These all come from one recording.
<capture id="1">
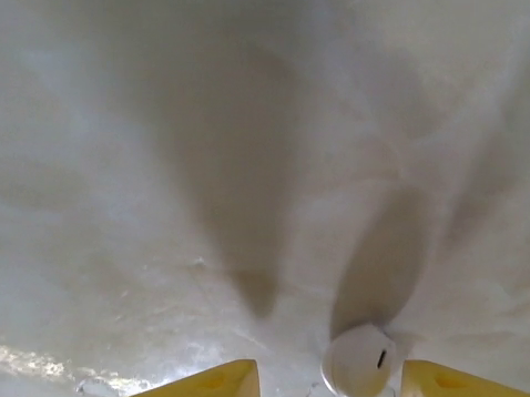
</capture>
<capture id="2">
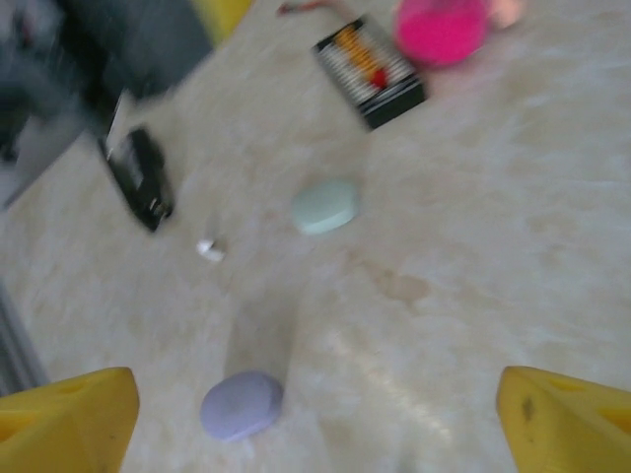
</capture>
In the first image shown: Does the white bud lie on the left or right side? Right
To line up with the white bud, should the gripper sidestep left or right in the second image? Left
